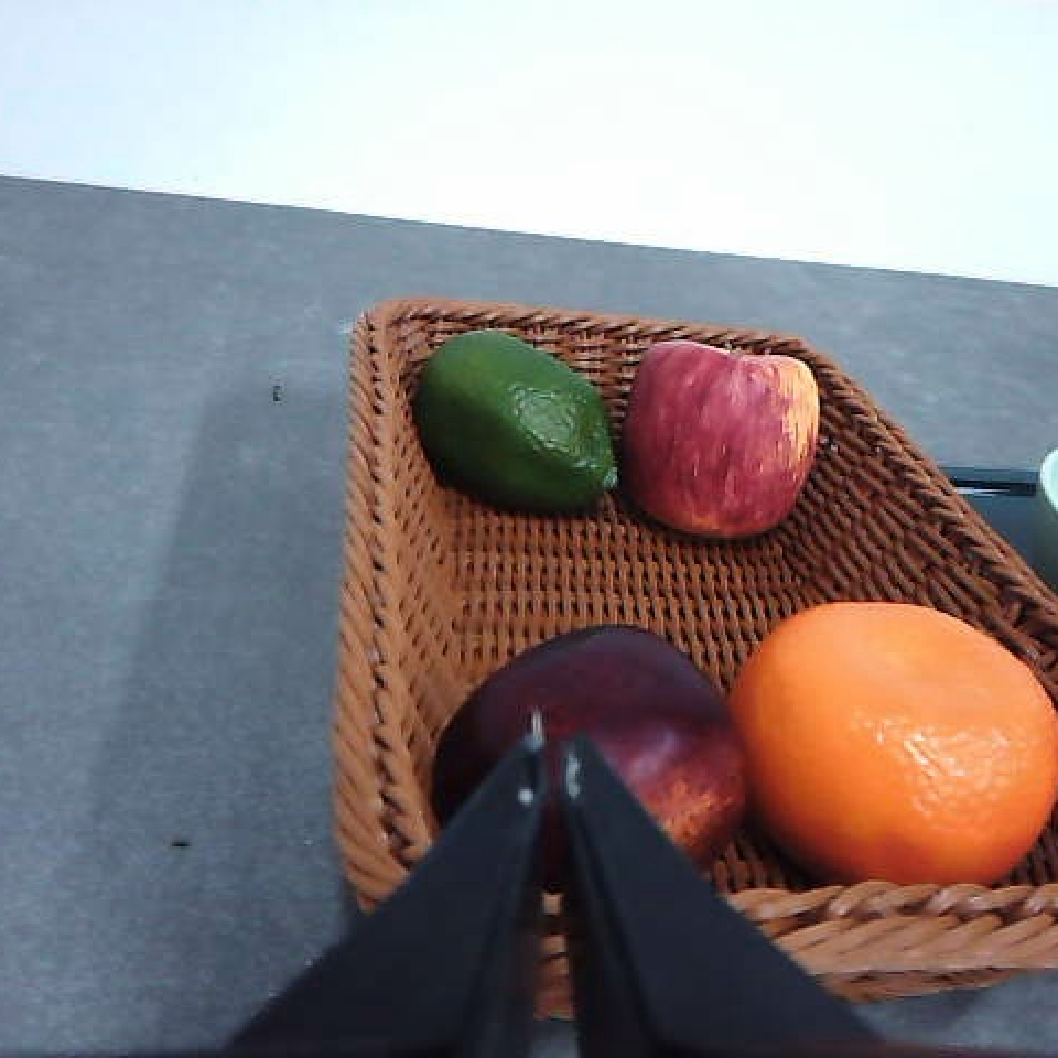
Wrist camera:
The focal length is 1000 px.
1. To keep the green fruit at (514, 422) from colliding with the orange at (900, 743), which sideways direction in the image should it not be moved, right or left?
right
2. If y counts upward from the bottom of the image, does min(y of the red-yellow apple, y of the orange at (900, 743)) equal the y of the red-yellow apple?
no
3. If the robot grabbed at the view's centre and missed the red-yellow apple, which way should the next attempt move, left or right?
right
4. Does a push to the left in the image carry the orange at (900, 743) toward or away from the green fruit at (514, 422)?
toward
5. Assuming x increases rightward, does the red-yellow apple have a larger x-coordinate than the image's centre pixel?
yes
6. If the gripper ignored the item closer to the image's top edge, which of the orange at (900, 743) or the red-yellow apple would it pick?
the orange
